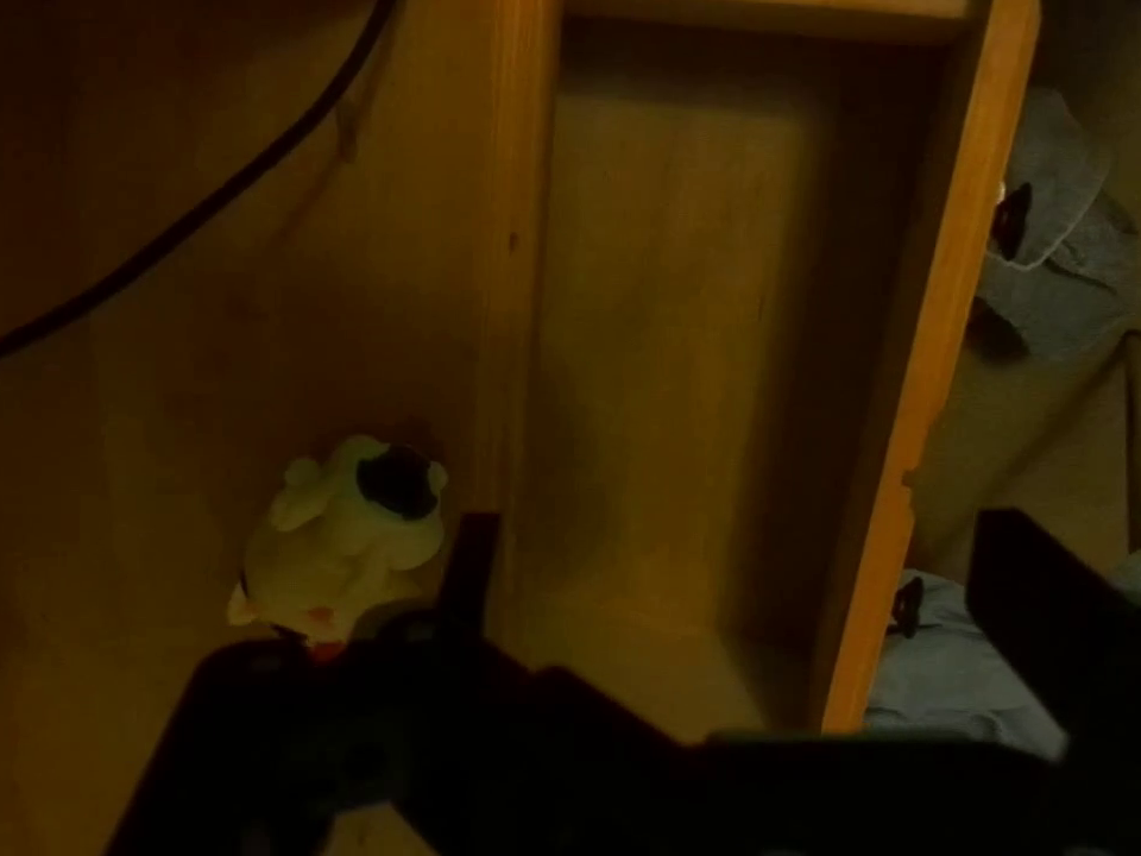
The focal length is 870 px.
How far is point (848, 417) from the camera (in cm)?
41.6
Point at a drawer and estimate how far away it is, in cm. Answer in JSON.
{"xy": [750, 146], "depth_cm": 38.9}
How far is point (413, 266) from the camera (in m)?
0.319
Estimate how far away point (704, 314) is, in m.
0.422
